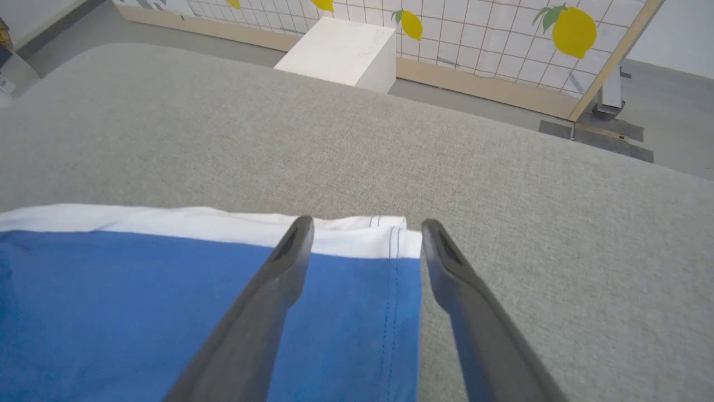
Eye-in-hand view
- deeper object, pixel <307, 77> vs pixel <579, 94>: pixel <579, 94>
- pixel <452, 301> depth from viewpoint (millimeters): 80
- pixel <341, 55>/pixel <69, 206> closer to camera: pixel <69, 206>
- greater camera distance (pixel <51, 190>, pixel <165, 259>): pixel <51, 190>
